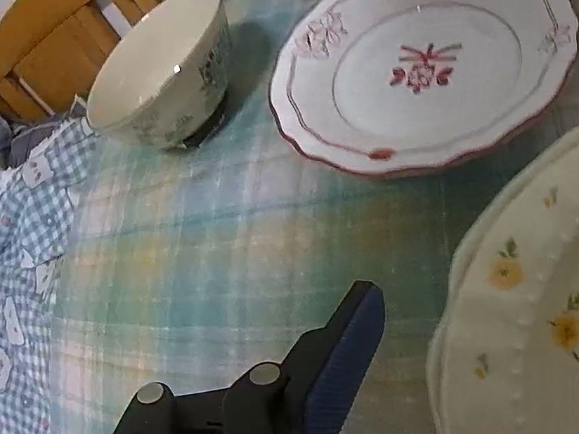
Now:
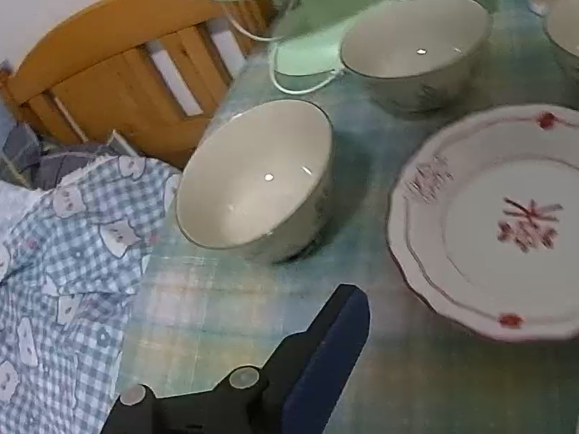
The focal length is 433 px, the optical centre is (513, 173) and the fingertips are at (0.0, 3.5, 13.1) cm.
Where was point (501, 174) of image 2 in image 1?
[399, 24]
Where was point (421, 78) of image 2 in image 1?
out of view
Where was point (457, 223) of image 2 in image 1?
[348, 74]
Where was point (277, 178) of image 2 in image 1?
[170, 56]
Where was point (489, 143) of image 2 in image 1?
out of view
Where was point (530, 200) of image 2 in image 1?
[428, 44]
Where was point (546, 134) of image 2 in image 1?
out of view
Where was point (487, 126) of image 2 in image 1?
out of view
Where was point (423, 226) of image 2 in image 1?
[310, 80]
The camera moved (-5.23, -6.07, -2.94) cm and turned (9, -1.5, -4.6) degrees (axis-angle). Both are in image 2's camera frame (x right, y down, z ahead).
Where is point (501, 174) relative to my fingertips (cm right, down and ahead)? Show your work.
Same point in image 1: (399, 24)
Lens distortion: too large to triangulate
Estimated depth ≈ 30.9 cm
Right of the camera = (x − centre x) × depth ÷ focal length = (501 − 513) × 30.9 ÷ 433 = -0.9 cm
Down from the camera = (y − centre y) × depth ÷ focal length = (174 − 173) × 30.9 ÷ 433 = 0.1 cm
Offset = (right, down, depth) − fingertips = (-0.9, 0.1, 30.9) − (0.0, 3.5, 13.1) = (-0.9, -3.4, 17.8) cm
Between the fingers? no
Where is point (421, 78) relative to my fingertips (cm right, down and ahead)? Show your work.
Same point in image 1: out of view, so can't triangulate
Estimated depth ≈ 29.4 cm
Right of the camera ≈ -6.5 cm
Down from the camera ≈ -6.7 cm
Offset = (right, down, depth) − fingertips = (-6.5, -6.7, 29.4) − (0.0, 3.5, 13.1) = (-6.5, -10.2, 16.3) cm
Between the fingers? no
